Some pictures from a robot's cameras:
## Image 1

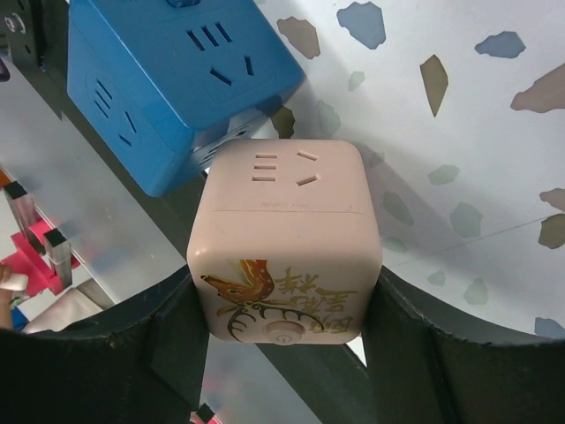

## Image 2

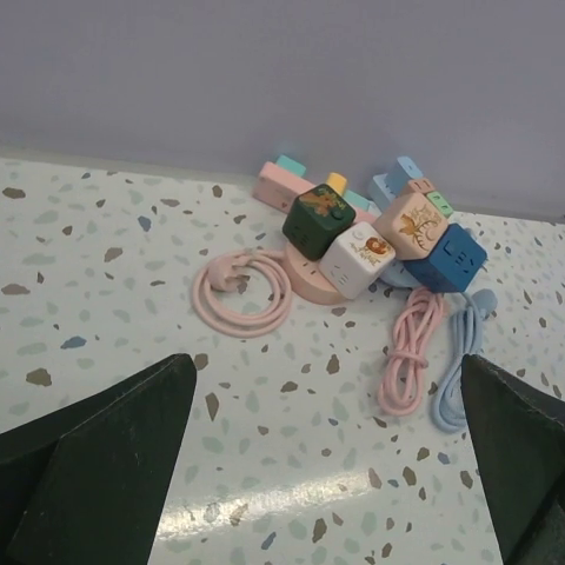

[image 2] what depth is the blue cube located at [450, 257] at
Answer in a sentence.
From where the picture was taken, the blue cube located at [450, 257] is about 20.2 inches away.

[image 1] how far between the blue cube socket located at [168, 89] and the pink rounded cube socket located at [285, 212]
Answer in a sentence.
The 3D distance between the blue cube socket located at [168, 89] and the pink rounded cube socket located at [285, 212] comes to 2.0 inches.

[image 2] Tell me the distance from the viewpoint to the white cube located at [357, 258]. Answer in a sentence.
The white cube located at [357, 258] appears at a camera distance of 18.9 inches.

